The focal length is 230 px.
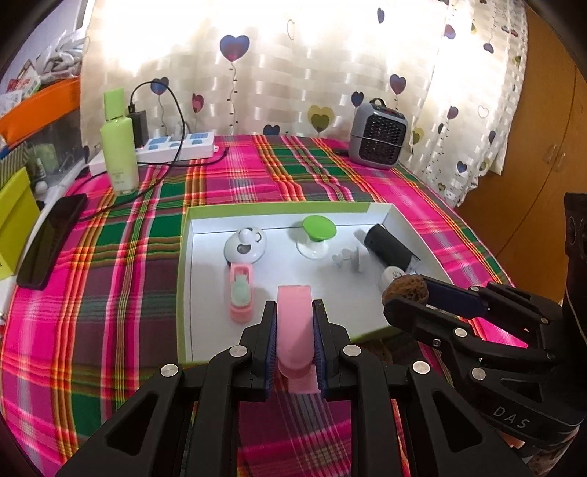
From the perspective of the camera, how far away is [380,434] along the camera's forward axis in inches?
1.59

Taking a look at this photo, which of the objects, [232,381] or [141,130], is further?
[141,130]

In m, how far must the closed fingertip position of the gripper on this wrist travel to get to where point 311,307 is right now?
0.024

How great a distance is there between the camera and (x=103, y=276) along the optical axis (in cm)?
16.3

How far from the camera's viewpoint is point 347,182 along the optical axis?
34.8cm

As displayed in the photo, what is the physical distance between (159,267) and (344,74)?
0.568 metres

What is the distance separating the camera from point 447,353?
3.18 inches

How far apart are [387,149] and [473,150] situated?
592 mm

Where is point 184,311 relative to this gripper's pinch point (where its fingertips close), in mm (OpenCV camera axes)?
(-76, 9, 11)

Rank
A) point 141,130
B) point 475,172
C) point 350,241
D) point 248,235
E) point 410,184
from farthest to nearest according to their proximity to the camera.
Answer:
point 475,172
point 410,184
point 141,130
point 350,241
point 248,235

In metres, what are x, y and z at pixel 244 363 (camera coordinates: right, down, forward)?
(-0.018, 0.041, 0.073)

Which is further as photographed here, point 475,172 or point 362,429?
point 475,172

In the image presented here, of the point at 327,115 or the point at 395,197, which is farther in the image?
the point at 327,115

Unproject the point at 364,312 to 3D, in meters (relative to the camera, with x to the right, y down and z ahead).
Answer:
(0.063, 0.055, 0.189)

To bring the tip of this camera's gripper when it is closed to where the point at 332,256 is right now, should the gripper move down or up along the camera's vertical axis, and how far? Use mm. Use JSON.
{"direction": "up", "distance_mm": 28}

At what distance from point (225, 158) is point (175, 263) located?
235 millimetres

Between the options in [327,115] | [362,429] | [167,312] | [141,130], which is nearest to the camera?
[362,429]

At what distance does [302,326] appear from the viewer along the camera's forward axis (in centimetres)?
10.3

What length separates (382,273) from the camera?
20.2 centimetres

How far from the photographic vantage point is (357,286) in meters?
0.207

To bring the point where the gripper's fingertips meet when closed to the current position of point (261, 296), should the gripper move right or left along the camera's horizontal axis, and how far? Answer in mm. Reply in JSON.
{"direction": "left", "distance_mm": 26}

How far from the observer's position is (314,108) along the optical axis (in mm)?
489

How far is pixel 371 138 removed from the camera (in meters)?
0.378

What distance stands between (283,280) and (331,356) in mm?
126

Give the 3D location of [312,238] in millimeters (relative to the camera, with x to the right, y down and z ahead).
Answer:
(18, -11, 212)

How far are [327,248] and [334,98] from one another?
1.470ft

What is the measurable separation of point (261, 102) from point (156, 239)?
0.399 m
